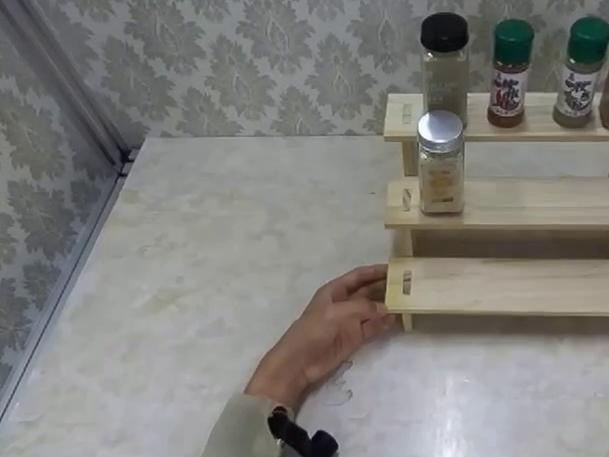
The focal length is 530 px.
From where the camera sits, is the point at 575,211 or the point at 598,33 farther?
the point at 575,211

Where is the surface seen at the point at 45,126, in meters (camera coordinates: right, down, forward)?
(-0.330, -0.133, 0.798)

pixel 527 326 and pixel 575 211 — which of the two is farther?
pixel 527 326

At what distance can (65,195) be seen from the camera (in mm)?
829

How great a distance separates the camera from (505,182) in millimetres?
534

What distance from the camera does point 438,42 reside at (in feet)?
1.53

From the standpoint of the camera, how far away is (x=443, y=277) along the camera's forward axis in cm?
55.0

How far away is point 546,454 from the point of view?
0.47 m

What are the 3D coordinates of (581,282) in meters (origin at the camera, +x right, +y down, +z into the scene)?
(0.289, 0.056, 0.507)

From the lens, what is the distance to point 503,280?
20.75 inches

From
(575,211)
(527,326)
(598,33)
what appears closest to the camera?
(598,33)

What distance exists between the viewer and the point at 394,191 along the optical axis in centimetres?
56.6

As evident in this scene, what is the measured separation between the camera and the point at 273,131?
0.83 m

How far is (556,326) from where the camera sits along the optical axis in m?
0.54

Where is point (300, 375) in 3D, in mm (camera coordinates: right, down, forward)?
(-3, 147, 540)

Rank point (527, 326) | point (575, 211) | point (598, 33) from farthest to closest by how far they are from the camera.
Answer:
point (527, 326)
point (575, 211)
point (598, 33)

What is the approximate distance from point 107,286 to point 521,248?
512 mm

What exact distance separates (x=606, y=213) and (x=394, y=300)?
23.9 centimetres

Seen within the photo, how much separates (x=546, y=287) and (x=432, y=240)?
0.561ft

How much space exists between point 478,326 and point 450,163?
200 mm

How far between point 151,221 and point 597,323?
1.922 feet

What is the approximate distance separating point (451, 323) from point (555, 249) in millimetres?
169
